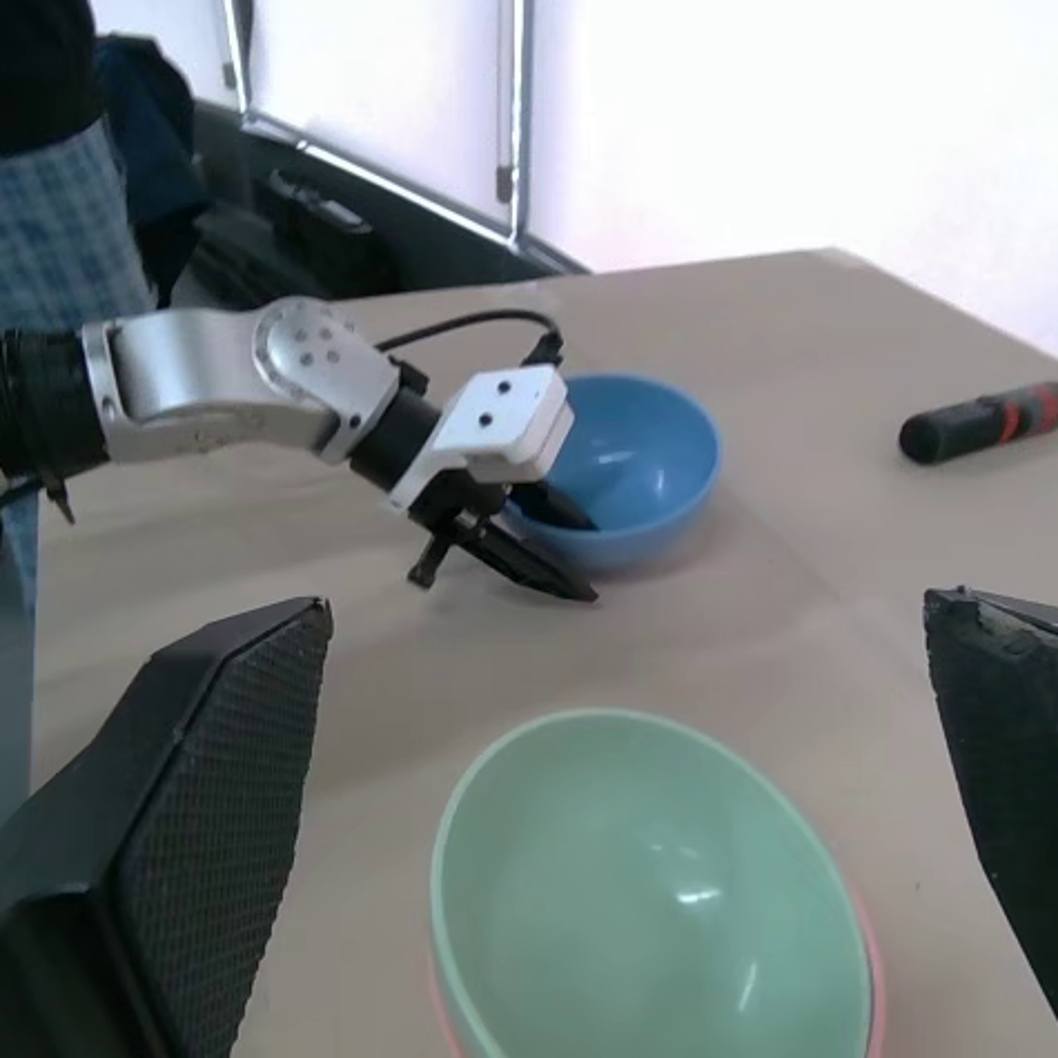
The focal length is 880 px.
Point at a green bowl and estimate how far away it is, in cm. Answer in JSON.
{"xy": [635, 903], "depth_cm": 28.4}
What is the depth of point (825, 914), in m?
0.254
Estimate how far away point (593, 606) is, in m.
0.450
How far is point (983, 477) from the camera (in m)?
0.578
